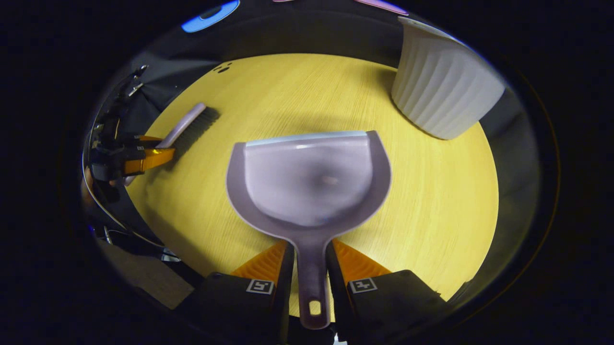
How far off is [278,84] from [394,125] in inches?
8.94

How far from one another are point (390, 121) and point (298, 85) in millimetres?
178

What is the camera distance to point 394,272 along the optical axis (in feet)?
0.210

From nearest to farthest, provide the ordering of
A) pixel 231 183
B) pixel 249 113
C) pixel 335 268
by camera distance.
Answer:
1. pixel 335 268
2. pixel 231 183
3. pixel 249 113

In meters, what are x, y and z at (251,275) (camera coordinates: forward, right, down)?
(0.075, -0.037, 0.073)

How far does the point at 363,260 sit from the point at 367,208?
61 millimetres

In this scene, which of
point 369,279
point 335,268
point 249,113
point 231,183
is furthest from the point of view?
point 249,113

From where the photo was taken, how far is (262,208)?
0.511 ft

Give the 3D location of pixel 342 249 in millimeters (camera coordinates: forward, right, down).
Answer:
(111, 29, 69)

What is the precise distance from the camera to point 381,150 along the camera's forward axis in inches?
5.98

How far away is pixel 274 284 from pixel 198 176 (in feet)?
0.656

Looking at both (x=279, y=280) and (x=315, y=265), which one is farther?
(x=315, y=265)

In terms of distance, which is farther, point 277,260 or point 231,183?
point 231,183

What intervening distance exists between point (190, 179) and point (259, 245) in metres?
0.153

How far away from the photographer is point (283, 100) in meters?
0.224

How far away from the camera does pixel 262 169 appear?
167 millimetres

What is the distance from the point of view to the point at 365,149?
16.6 centimetres

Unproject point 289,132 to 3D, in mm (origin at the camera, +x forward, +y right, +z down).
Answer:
(198, -25, -66)

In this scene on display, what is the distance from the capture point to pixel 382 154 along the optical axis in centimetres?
15.0

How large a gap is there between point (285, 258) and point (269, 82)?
0.332m

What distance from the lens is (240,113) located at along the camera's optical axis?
0.222m

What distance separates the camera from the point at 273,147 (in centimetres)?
16.8

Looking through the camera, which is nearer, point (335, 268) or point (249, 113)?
point (335, 268)
